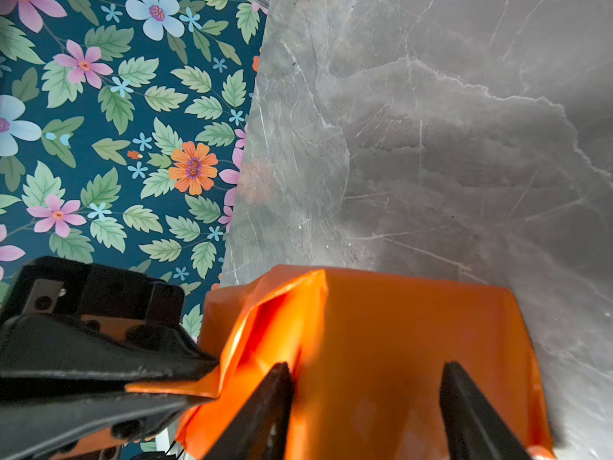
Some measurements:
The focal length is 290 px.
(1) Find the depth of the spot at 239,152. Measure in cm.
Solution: Approximately 71.5 centimetres.
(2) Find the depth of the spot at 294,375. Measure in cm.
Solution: Approximately 9.0 centimetres.
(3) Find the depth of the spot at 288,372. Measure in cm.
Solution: Approximately 9.0 centimetres.
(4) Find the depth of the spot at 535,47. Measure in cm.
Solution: Approximately 14.5 centimetres.
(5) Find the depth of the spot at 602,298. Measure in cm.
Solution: Approximately 11.2 centimetres.
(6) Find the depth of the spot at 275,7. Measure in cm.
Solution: Approximately 56.8 centimetres.
